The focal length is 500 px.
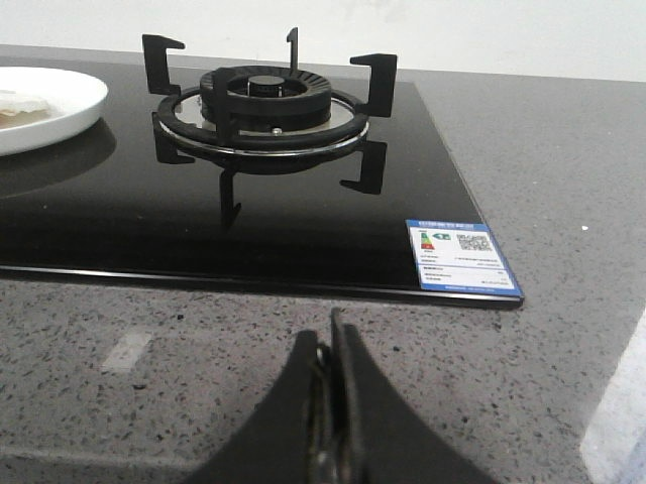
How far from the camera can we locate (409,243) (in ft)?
0.874

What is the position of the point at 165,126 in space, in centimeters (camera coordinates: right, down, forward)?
(-12.1, -8.1, 38.9)

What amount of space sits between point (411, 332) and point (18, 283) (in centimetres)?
17.7

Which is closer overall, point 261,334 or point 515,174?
point 261,334

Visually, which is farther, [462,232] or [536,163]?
[536,163]

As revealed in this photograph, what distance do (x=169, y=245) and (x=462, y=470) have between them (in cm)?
21.3

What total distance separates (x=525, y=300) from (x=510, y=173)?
0.532 feet

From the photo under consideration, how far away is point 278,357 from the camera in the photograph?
0.196 m

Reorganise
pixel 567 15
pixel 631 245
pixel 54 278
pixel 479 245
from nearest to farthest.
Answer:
pixel 54 278, pixel 479 245, pixel 631 245, pixel 567 15

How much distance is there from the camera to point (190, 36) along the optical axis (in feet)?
2.191

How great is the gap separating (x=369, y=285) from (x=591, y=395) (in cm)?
9.7

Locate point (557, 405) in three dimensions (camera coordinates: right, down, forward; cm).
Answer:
(8.8, 6.5, 18.5)

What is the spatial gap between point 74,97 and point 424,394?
383 millimetres

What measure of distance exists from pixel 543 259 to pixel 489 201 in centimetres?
7.2

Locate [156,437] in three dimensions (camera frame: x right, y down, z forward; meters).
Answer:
(-0.053, 0.067, 0.163)

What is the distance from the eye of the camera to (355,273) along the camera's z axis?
0.787 feet

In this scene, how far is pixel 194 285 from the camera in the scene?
0.231 metres

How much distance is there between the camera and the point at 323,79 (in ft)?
1.434

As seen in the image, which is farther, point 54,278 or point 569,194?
point 569,194

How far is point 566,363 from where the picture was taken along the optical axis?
204 millimetres

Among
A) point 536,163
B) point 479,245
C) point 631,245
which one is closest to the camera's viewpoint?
point 479,245

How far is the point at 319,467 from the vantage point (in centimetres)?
8.0

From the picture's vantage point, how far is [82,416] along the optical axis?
0.550ft
